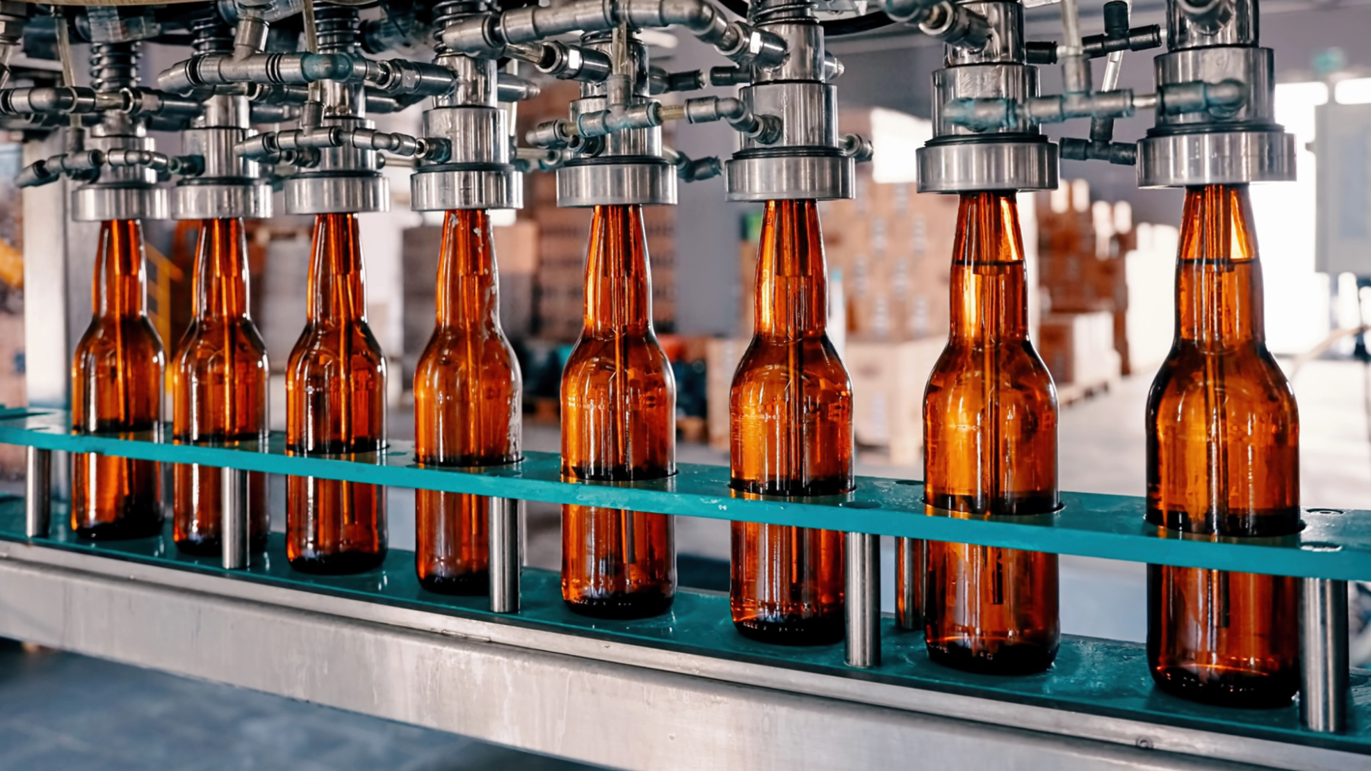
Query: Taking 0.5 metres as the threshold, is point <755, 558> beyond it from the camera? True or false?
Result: True.
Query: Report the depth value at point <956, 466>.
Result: 0.845 metres.
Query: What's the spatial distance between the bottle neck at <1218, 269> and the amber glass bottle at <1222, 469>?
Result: 0.086 metres.
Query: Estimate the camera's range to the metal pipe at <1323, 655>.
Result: 0.759 metres.
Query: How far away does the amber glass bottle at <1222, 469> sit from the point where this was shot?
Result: 0.802 metres.
